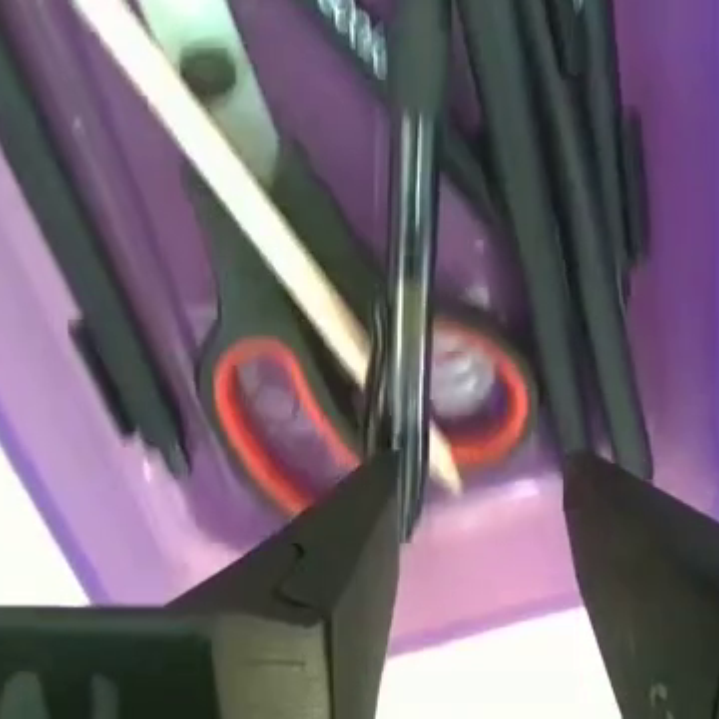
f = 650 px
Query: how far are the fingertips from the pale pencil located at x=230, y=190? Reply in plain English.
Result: The pale pencil located at x=230, y=190 is located 71 millimetres from the end effector's fingertips.
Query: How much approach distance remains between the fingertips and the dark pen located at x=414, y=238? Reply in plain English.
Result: Moving straight along its axis, the tool tip reaches the level of the dark pen located at x=414, y=238 after 25 millimetres.
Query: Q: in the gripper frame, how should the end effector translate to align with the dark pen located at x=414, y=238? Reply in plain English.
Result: Along its own axes, the gripper should go toward the dark pen located at x=414, y=238 by 12 millimetres left and 35 millimetres up.
